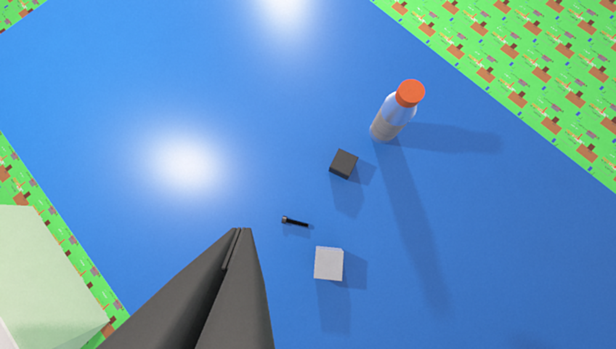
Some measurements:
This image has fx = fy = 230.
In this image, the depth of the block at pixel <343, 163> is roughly 13.9 inches.
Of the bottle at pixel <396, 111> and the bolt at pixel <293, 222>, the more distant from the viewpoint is the bolt.
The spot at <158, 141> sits 16.1 inches from the camera.
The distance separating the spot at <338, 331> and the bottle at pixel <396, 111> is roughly 12.5 inches.
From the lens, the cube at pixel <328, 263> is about 12.6 inches away.
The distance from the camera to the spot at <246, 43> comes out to 17.3 inches.
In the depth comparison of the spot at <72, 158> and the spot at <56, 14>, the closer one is the spot at <72, 158>.
